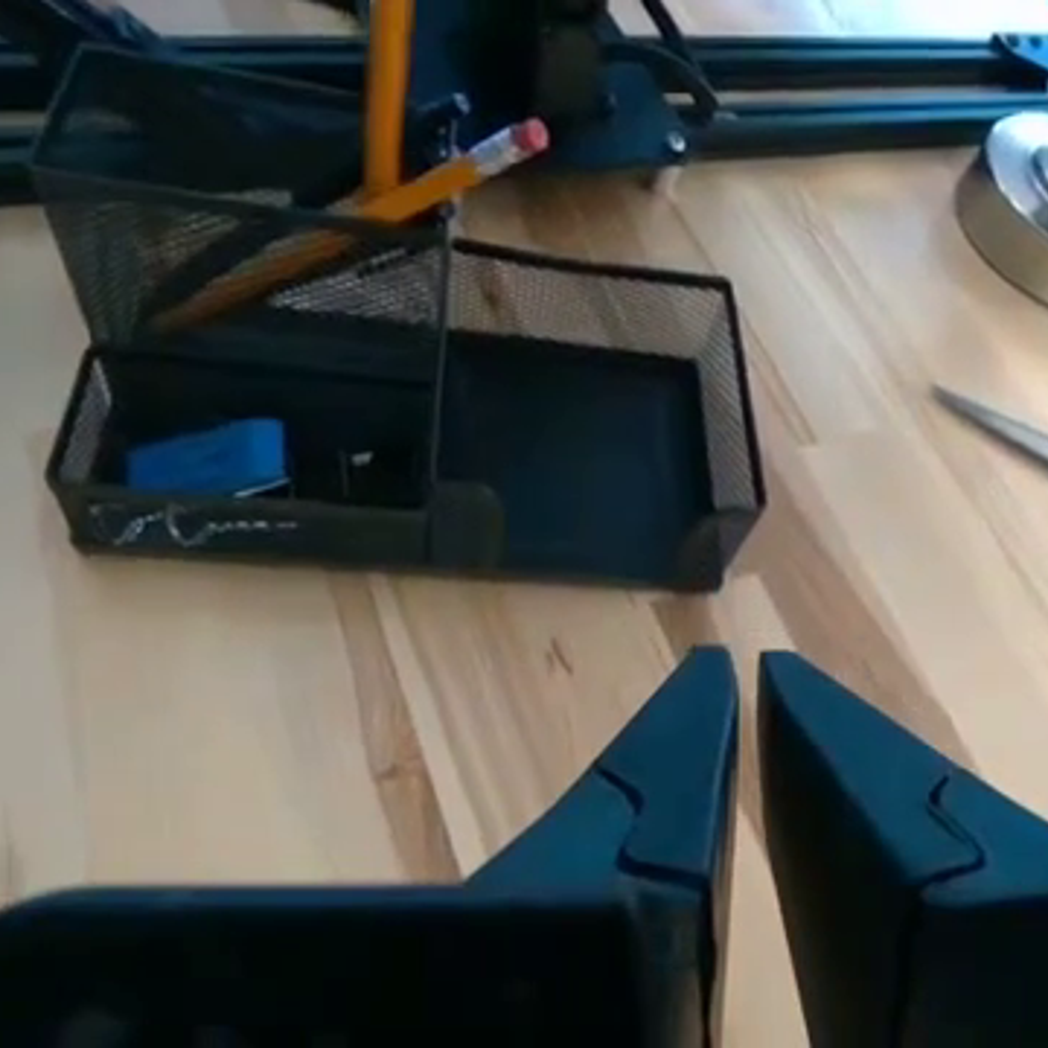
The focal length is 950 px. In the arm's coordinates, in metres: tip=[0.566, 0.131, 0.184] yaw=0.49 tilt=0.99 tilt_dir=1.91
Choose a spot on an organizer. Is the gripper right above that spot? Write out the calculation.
Organizer: pixel (406, 438)
Going straight down, the gripper lands at: (555, 971)
Error right in the picture ≈ -0.064 m
Error up in the picture ≈ 0.153 m
Picture right, in the arm's axes = (cos(yaw), sin(yaw)) = (cos(0.49), sin(0.49)) = (0.882, 0.471)
Picture up, in the arm's axes = (-sin(yaw), cos(yaw)) = (-0.471, 0.882)
Move = error right × picture right + error up × picture up = -0.064 × (0.882, 0.471) + 0.153 × (-0.471, 0.882) = (-0.129, 0.105) m
Target = tip + move = (0.566, 0.131) + (-0.129, 0.105) = (0.437, 0.236) m
Distance to move = √((-0.129)² + 0.105²) = 0.166 m
Lined up (within 0.02 m)? 0.166 ≥ 0.02, so no
